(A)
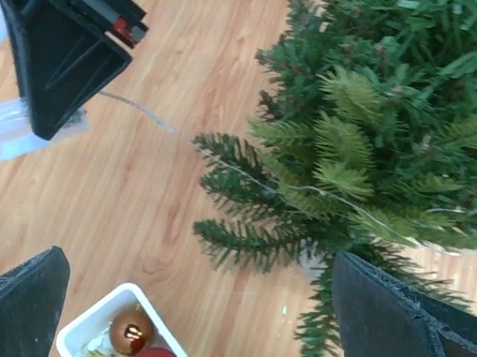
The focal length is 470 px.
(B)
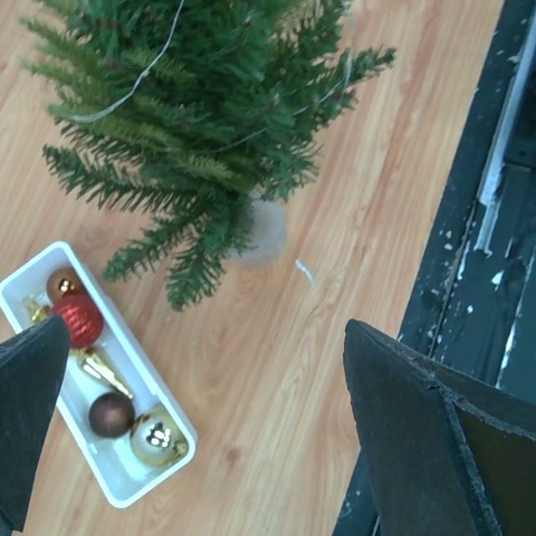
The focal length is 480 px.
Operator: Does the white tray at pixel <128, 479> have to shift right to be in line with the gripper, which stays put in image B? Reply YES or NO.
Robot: YES
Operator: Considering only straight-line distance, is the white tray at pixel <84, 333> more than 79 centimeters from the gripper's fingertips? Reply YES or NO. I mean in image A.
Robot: NO
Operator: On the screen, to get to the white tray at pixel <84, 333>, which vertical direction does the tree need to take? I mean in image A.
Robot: Down
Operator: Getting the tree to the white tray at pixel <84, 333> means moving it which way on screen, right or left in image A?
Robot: Left
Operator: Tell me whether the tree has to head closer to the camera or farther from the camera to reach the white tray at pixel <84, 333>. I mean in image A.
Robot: Farther
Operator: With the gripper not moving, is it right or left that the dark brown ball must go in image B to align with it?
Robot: Right
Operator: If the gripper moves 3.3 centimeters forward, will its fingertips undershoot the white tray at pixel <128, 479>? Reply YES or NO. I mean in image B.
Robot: YES
